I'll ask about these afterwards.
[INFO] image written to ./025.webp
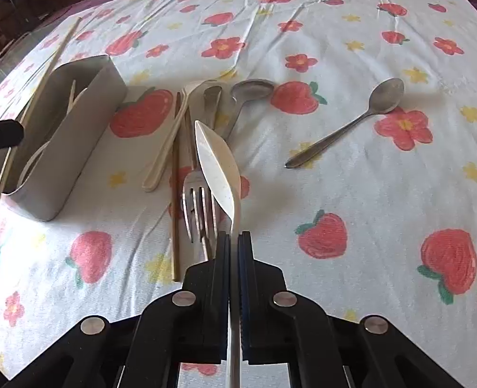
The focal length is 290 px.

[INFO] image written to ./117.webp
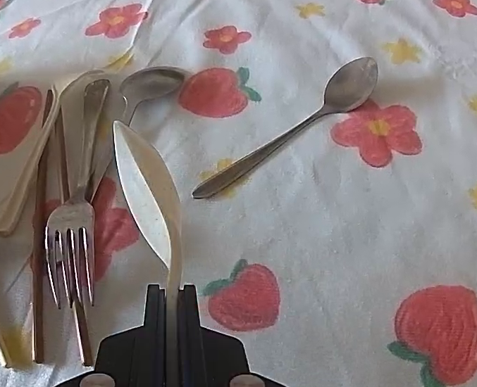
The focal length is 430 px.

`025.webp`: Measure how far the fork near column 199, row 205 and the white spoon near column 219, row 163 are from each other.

roughly 73 millimetres

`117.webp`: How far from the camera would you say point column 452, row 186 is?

Depth: 224 millimetres.

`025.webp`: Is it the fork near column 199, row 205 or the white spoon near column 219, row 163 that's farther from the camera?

Probably the fork.

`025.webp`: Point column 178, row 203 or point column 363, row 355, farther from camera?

Probably point column 178, row 203.

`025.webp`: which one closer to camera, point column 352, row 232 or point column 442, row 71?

Point column 352, row 232 is the nearer one.

